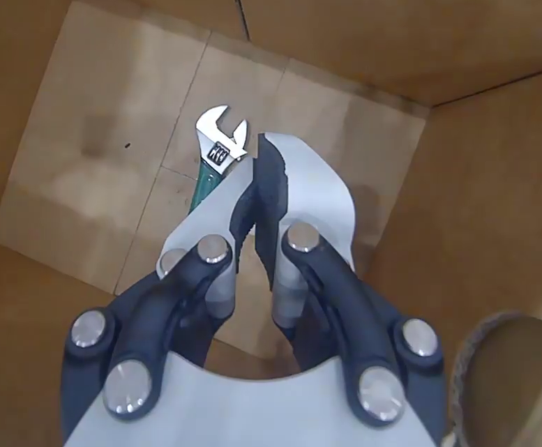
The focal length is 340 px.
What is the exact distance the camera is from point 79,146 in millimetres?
251

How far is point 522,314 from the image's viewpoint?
11.0 centimetres

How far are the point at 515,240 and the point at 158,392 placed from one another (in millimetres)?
122

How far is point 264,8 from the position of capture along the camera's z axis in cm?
15.8

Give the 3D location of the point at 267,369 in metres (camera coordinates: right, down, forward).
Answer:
(-0.004, 0.106, 0.269)

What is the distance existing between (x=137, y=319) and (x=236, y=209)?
40 mm

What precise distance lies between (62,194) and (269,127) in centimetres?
17.3

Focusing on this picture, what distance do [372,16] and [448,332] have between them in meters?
0.136

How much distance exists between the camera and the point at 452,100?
19.6 centimetres

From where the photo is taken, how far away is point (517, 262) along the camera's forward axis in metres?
0.116

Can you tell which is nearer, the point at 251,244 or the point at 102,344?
the point at 102,344

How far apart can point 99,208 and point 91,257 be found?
0.132ft

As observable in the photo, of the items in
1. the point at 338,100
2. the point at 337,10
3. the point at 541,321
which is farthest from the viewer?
the point at 338,100

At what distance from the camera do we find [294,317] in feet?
0.297

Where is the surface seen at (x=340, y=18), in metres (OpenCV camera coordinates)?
(0.032, -0.094, 0.140)

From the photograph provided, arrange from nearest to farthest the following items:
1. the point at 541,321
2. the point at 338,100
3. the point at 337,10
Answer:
the point at 541,321 → the point at 337,10 → the point at 338,100

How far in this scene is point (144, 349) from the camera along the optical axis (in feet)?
0.218

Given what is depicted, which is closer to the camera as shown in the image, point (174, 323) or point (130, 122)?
point (174, 323)

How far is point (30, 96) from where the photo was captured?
23.4 cm

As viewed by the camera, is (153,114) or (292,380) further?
(153,114)

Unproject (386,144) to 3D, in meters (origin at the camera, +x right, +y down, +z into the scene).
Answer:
(0.083, -0.057, 0.236)

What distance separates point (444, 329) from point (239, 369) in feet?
0.521

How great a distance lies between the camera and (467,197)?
0.513ft
